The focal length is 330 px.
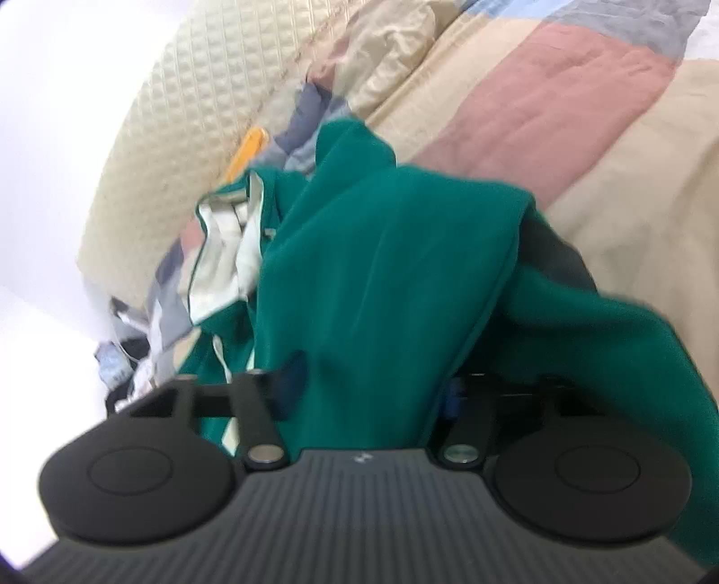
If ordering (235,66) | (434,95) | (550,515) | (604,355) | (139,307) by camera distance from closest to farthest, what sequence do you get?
(550,515) → (604,355) → (434,95) → (235,66) → (139,307)

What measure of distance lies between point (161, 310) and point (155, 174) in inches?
16.46

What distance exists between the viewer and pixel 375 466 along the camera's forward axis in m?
0.054

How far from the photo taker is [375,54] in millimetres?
438

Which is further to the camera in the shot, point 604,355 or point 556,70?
point 556,70

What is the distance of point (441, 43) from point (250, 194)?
1.157 feet

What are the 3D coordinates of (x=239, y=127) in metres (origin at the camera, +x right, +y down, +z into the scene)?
(-0.352, -0.426, 0.819)

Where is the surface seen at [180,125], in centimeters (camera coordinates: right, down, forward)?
(-52.9, -44.3, 77.7)

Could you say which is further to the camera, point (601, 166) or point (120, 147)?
point (120, 147)

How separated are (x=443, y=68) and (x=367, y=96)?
0.432 ft

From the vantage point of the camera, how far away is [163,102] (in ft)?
2.386

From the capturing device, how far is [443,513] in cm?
4.1

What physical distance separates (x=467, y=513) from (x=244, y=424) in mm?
51

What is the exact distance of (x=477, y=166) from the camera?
9.15 inches

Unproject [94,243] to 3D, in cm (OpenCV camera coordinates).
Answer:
(-99.1, -13.1, 91.8)

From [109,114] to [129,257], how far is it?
1.680 ft

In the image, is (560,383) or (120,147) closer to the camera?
(560,383)

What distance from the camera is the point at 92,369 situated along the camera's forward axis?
114.6cm

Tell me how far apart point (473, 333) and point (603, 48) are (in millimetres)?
272

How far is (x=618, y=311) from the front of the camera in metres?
0.073

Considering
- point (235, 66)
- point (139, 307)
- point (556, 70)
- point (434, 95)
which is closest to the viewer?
point (556, 70)

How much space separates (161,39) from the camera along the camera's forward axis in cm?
68.0

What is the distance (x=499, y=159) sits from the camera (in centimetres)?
21.6
